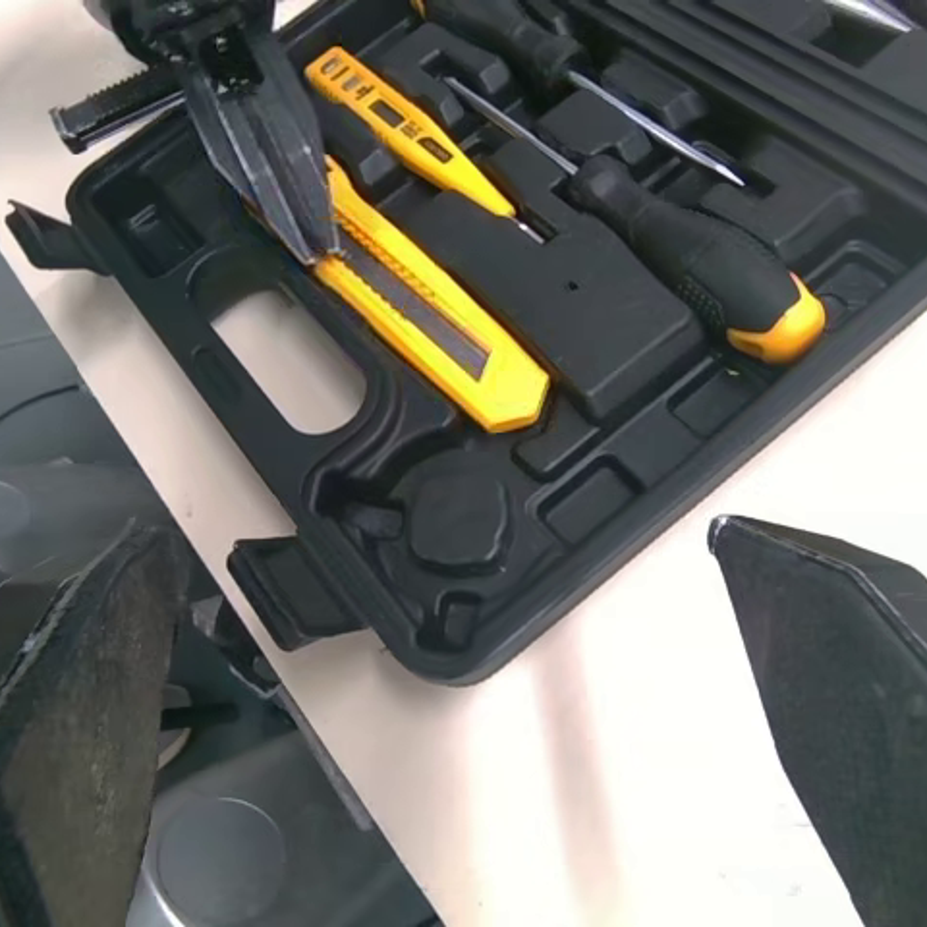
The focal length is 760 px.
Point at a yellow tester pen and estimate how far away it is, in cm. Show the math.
Position in the image: (418, 309)
Opposite edges: (383, 338), (446, 274)
Size in pixels = √((446 − 383)² + (338 − 274)²) = 90 px
Actual size ≈ 2.8 cm
Depth = focal length × actual size / size in pixels = 760 × 2.8 / 90 = 23.6 cm
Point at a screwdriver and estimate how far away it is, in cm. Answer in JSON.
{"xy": [719, 269], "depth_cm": 20.3}
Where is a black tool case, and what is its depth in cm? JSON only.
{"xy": [449, 535], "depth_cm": 20.0}
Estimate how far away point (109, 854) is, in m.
0.07
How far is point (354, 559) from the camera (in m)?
0.20
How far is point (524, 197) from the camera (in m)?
0.24
